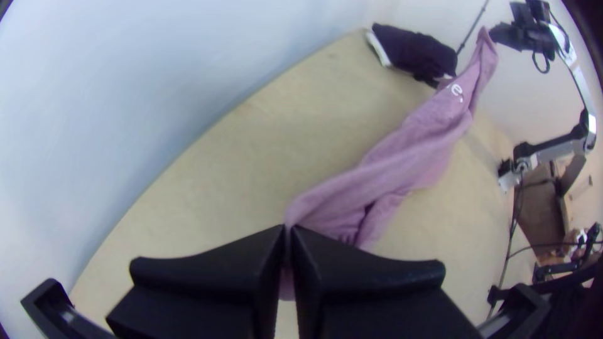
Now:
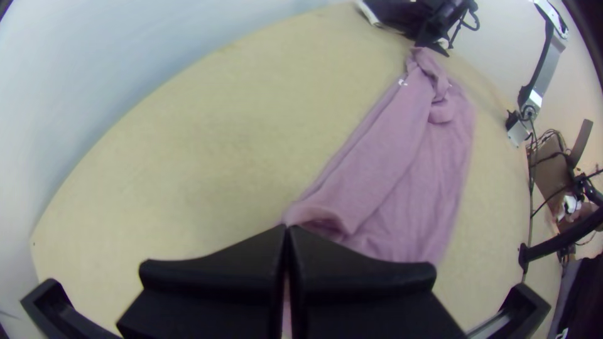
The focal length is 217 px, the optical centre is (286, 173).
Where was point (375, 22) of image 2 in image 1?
[386, 63]
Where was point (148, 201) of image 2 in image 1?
hidden
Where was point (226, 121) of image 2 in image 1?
[254, 209]
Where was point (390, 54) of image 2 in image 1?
[399, 110]
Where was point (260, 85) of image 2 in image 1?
[281, 166]
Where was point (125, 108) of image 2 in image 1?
[144, 175]
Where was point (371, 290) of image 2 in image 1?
on the gripper
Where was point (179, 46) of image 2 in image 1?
[192, 106]
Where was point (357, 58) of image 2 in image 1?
[369, 121]
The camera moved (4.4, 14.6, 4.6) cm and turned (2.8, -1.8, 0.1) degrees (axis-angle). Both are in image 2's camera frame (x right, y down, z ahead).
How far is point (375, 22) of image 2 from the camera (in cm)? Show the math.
Same point in image 1: (386, 63)
Lens distortion: too large to triangulate
Estimated depth ≈ 46.9 cm
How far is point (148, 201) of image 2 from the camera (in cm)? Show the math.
Same point in image 1: hidden, so can't triangulate
Estimated depth ≈ 22.9 cm
